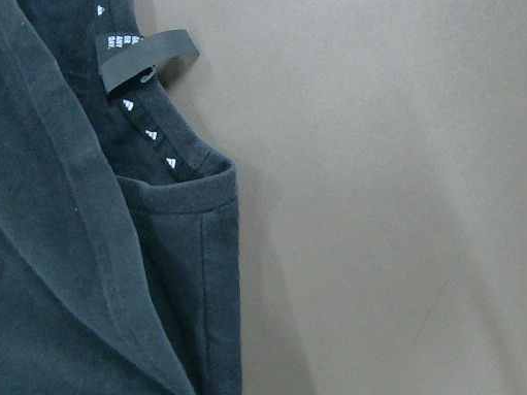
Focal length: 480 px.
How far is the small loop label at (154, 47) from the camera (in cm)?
25.0
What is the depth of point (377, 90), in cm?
23.7
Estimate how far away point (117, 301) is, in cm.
20.8
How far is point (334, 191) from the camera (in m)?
0.23
